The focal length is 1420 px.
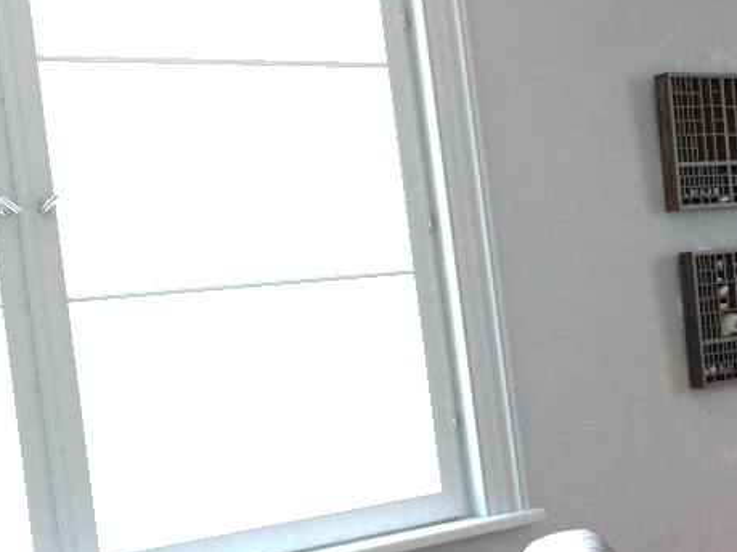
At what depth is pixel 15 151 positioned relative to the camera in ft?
10.7

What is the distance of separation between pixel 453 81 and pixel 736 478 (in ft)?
5.04

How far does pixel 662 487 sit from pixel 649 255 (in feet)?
2.27

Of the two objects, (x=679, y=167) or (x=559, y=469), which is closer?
(x=559, y=469)

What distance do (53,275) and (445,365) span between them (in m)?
1.11

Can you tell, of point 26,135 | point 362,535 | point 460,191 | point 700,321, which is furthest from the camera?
point 700,321

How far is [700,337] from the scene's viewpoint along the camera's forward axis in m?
4.24

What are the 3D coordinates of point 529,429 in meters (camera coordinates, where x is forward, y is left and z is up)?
(3.93, -0.45, -0.43)

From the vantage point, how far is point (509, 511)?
3.83 m

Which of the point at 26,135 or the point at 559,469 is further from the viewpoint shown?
the point at 559,469

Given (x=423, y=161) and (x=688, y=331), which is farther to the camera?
(x=688, y=331)

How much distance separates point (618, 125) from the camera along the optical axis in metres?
4.25

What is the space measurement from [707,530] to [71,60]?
2312mm

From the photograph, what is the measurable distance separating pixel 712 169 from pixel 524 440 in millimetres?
1094

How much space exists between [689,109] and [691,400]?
34.8 inches

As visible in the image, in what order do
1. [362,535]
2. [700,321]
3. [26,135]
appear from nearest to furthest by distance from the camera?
[26,135] → [362,535] → [700,321]

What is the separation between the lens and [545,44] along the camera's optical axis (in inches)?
162

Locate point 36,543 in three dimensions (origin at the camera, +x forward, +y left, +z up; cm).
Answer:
(318, 74, -60)

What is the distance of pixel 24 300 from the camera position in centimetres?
324

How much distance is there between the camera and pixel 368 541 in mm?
3599

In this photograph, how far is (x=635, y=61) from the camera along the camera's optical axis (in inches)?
170

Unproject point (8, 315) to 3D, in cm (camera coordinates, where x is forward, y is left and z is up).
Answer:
(321, 80, -9)

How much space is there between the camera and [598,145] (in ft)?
13.8
